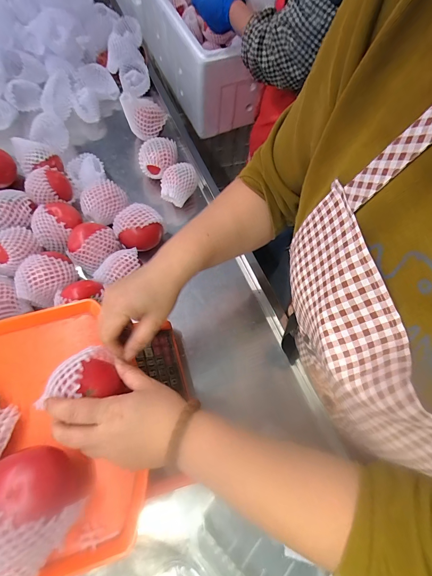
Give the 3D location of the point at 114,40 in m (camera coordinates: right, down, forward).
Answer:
(-0.222, -0.541, 0.665)

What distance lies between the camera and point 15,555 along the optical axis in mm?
256

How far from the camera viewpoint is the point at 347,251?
227 millimetres

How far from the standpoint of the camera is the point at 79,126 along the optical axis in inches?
28.13

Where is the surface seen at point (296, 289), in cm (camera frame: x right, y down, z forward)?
(7.7, 0.1, 29.0)

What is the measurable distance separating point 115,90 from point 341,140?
2.254 feet

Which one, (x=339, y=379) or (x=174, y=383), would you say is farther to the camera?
(x=174, y=383)

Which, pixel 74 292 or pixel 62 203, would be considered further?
pixel 62 203

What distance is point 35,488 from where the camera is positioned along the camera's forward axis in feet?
0.882

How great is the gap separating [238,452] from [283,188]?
0.964 feet

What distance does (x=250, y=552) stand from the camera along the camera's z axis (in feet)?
1.336

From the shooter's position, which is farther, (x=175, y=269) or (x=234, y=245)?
(x=234, y=245)

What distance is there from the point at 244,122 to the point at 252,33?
41.8cm

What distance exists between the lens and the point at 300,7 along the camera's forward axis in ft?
1.629

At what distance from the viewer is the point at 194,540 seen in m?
0.402

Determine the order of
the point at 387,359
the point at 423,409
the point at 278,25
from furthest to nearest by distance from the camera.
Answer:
1. the point at 278,25
2. the point at 387,359
3. the point at 423,409

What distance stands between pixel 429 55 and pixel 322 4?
0.444m

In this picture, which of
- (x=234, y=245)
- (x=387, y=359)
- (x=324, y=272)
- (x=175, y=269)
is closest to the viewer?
(x=387, y=359)

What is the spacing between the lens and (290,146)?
0.318 meters

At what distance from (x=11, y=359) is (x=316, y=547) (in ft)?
1.241

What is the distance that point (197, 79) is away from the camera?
88.8 cm

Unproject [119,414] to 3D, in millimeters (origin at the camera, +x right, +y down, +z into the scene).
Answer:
(-93, 122, 293)

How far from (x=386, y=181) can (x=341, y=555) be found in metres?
0.276
